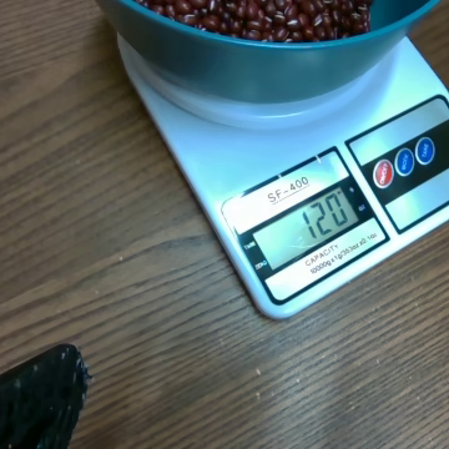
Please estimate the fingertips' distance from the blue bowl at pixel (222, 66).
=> 10.3 centimetres.
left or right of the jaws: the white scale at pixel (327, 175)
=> Right.
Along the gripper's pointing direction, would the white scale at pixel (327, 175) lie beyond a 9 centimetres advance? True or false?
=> True.
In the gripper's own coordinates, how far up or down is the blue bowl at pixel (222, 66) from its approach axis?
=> Up 6.0 centimetres.
